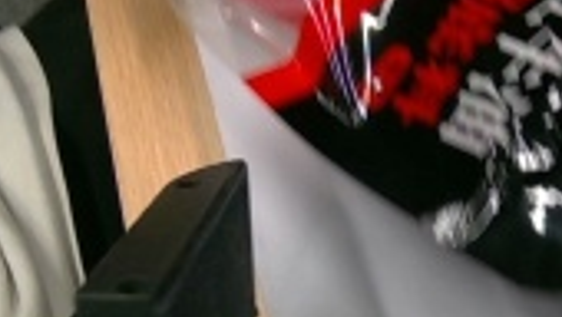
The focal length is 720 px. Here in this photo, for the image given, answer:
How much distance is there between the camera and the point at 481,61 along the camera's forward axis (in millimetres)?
94

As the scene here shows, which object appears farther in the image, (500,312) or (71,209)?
(71,209)

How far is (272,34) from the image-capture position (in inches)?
4.68

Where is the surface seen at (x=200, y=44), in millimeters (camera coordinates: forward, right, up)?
(141, -15, 22)

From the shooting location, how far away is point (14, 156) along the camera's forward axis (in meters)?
0.249

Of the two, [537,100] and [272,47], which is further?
[272,47]

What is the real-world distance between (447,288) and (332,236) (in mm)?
21

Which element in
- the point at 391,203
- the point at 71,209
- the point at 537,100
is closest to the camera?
the point at 537,100

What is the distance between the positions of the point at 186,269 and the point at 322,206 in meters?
0.051

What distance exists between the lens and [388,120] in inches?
3.99

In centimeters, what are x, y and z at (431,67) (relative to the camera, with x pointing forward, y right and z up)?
(9.8, 2.1, 1.3)

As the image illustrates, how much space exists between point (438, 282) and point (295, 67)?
0.040 metres

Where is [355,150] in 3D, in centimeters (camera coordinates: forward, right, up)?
(11.1, 1.2, 0.1)

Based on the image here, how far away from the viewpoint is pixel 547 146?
0.088 m

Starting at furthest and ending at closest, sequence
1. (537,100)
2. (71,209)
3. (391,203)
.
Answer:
1. (71,209)
2. (391,203)
3. (537,100)

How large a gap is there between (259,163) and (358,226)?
2.3 cm

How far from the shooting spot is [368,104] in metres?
0.103

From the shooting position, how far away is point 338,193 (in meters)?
0.122

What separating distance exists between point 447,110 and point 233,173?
0.030 metres

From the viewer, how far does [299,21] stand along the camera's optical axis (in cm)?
11.5

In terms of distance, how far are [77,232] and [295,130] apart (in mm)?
127

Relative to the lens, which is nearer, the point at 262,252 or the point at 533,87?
the point at 533,87

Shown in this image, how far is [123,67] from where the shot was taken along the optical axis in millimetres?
161
